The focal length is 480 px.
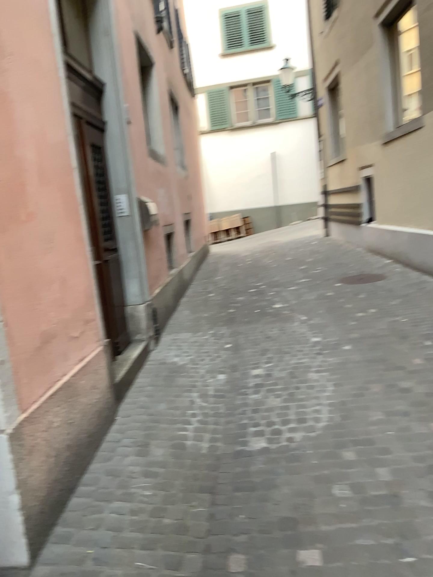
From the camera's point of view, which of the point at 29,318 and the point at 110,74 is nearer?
the point at 29,318

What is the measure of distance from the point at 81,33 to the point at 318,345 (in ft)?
11.3

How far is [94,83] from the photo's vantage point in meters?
3.93

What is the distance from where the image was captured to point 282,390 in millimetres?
3576

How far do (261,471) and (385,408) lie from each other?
100 cm

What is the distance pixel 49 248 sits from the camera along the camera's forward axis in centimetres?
246

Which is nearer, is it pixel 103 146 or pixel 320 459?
pixel 320 459

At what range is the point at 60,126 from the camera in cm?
273

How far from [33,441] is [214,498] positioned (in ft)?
3.03

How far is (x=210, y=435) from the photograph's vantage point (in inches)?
118

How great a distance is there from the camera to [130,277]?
441cm

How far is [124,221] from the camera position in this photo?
4273mm

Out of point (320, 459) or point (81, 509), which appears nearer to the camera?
point (81, 509)

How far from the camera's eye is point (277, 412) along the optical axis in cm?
323

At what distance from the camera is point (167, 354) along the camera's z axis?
4.48 m

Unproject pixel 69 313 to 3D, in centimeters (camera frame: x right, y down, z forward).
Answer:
(-80, 14, 263)

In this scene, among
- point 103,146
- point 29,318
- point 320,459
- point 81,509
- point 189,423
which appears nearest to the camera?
point 29,318

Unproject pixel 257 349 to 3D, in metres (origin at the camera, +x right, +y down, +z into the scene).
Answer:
(0.37, 0.59, 4.52)

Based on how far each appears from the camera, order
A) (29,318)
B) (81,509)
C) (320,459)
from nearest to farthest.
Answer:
(29,318) → (81,509) → (320,459)

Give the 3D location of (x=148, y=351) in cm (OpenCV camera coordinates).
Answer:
(-64, 60, 449)

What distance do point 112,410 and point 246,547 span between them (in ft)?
4.86

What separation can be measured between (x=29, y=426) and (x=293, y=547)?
4.03 feet

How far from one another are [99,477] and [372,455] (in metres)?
1.46
